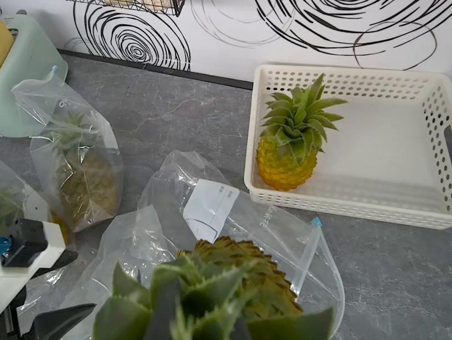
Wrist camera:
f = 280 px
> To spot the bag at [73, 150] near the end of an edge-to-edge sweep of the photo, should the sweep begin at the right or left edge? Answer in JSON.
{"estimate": "right"}
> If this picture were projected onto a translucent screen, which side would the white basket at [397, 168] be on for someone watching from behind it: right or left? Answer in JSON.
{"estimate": "left"}
